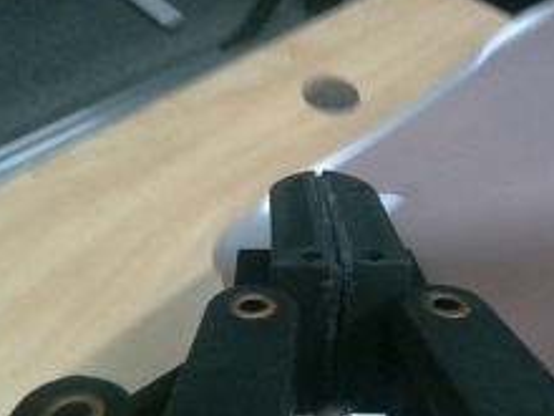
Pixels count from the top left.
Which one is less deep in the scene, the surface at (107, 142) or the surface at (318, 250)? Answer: surface at (318, 250)
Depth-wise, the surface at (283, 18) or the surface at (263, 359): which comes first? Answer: surface at (263, 359)
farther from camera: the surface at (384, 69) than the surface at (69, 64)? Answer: no
